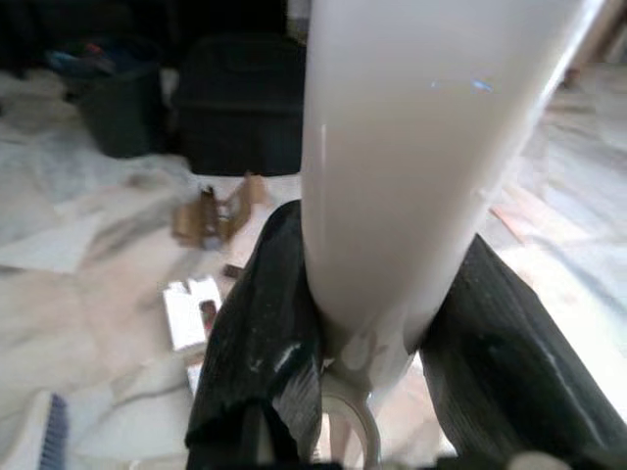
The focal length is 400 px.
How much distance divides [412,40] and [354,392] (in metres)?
0.06

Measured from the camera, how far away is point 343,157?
68mm

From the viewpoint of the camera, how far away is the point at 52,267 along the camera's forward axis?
0.93m

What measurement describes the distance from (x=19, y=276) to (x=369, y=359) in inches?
42.93

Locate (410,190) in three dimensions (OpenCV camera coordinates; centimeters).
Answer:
(1.6, -0.7, 6.7)

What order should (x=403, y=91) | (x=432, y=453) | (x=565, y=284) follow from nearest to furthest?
(x=403, y=91), (x=432, y=453), (x=565, y=284)

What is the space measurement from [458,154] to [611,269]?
1272 mm

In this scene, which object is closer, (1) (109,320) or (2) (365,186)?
(2) (365,186)

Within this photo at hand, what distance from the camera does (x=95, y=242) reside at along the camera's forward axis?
3.239 feet

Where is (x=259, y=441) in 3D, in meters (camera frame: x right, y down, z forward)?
(-0.009, 0.034, 0.064)

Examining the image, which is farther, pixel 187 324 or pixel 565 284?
pixel 565 284

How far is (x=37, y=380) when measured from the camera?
2.554 ft

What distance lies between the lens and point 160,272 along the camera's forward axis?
942mm

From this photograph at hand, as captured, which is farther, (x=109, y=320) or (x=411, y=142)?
(x=109, y=320)

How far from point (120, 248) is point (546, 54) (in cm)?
105.9

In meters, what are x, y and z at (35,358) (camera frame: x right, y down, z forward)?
(-0.567, 0.261, 0.805)

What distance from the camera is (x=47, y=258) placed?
3.099ft

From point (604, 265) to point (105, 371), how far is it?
1253mm

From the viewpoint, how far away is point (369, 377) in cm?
7.3

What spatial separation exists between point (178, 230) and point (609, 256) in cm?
117.3

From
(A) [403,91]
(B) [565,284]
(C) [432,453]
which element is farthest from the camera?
(B) [565,284]

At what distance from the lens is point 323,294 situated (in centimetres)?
6.1

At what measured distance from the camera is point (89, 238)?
0.99 meters
